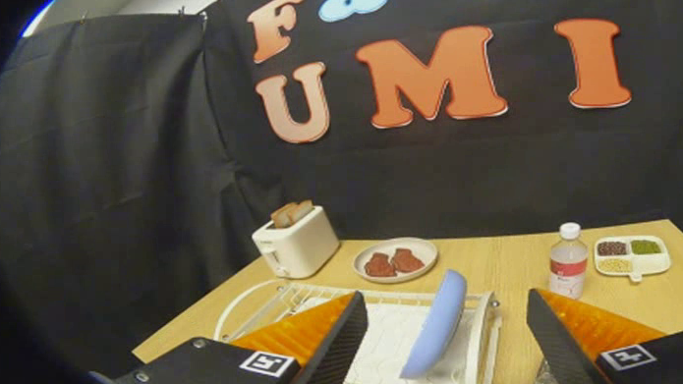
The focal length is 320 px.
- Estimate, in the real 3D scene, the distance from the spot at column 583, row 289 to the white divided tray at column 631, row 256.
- 14.2 centimetres
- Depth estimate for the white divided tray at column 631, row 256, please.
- 41.7 centimetres
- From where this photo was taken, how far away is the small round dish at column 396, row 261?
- 70.6 centimetres
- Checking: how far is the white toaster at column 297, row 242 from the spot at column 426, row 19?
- 65.7 centimetres
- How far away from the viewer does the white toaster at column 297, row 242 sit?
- 73.5 centimetres
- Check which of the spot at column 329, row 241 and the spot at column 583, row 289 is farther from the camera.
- the spot at column 329, row 241
